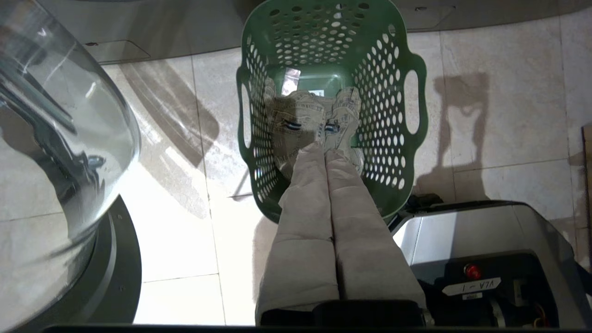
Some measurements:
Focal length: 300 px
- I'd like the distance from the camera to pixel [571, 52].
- 0.812 m.
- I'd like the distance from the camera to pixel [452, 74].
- 0.808 m.
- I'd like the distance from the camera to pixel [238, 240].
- 0.803 m.
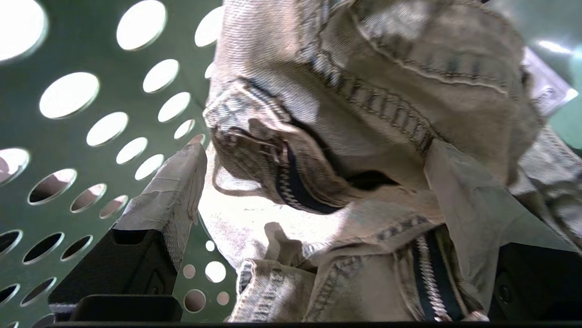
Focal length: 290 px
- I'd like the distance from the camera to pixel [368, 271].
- 0.178 m.
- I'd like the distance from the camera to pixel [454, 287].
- 0.148 m.
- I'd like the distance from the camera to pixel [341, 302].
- 0.180 m.
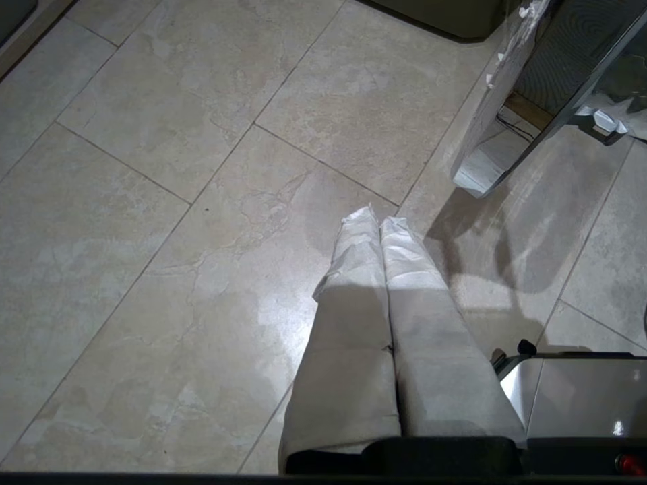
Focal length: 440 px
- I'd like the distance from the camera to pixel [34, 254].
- 0.798 m.
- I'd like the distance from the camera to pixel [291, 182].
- 0.840 m.
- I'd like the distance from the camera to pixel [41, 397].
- 0.734 m.
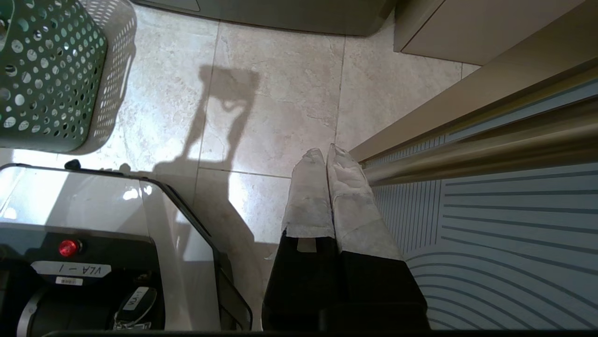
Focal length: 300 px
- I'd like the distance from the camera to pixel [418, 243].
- 0.374 m.
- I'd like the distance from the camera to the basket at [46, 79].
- 0.547 m.
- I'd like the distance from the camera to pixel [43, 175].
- 0.476 m.
